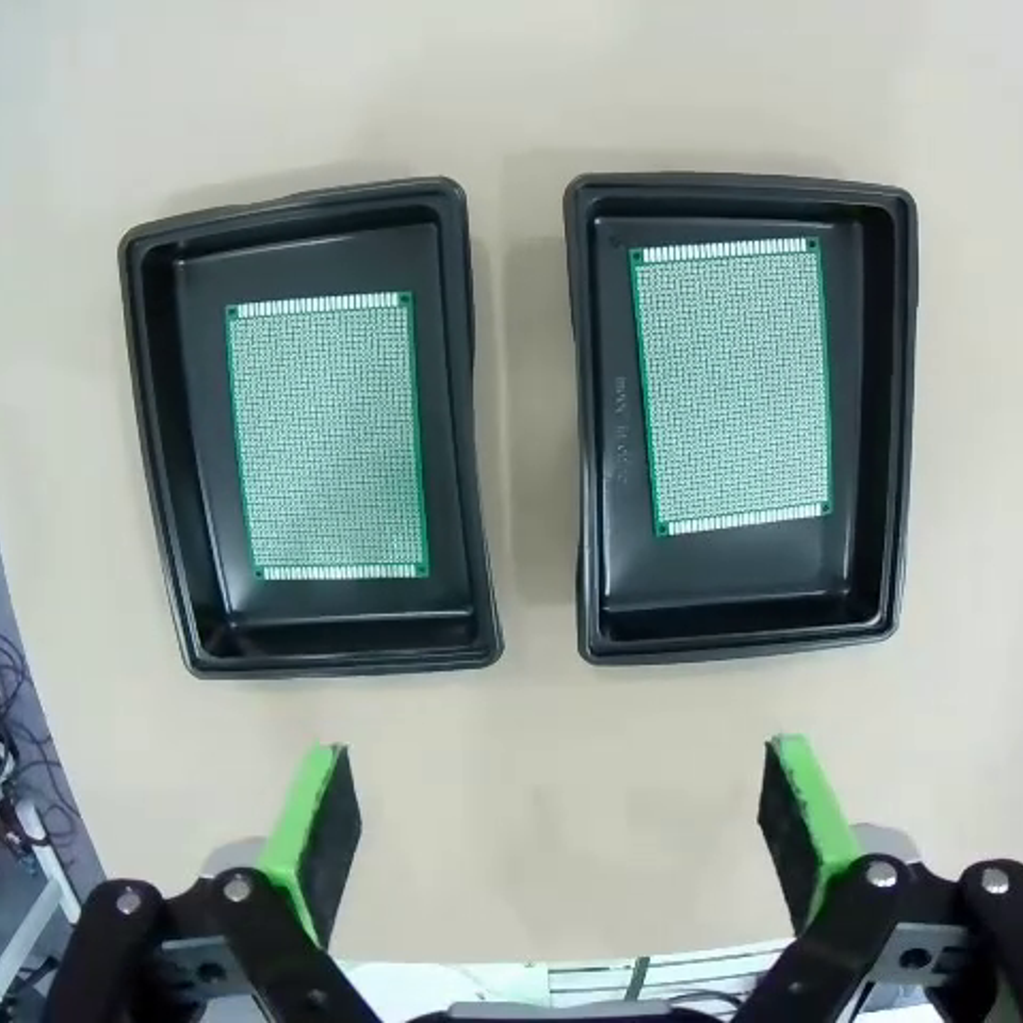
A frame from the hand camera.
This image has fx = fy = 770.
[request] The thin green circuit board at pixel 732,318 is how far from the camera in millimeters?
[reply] 301 millimetres
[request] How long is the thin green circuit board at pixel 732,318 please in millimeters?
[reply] 120 millimetres
